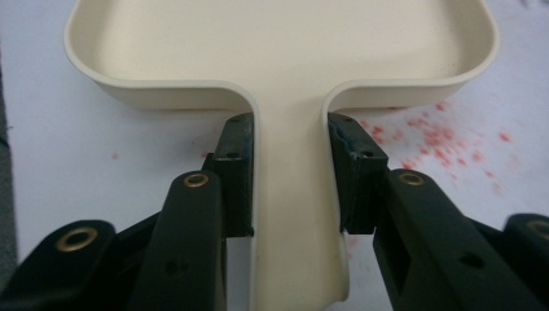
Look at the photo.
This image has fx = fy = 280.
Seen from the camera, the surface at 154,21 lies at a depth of 133 mm.
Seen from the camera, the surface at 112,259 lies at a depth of 54 mm.
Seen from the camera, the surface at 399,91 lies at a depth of 101 mm.
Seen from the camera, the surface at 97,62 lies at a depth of 112 mm.
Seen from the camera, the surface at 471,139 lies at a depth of 133 mm.
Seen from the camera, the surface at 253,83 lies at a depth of 117 mm.
